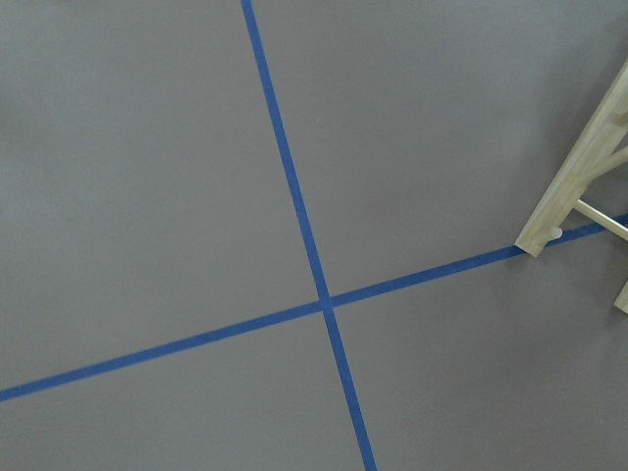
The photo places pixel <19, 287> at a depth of 45 centimeters.
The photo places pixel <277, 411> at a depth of 42 centimeters.
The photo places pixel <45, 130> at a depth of 46 centimeters.
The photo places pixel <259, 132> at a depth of 45 centimeters.
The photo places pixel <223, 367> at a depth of 42 centimeters.
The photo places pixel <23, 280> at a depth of 45 centimeters.
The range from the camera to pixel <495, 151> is 43 centimeters.
